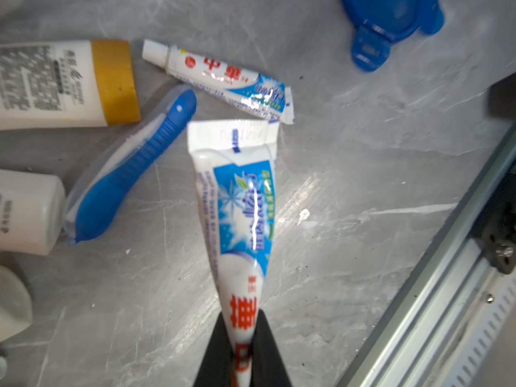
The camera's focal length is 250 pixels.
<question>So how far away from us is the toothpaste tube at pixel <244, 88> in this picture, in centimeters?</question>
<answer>About 16.1 centimeters from the camera.</answer>
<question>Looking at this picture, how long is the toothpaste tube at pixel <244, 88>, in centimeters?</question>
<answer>My estimate is 10.3 centimeters.</answer>
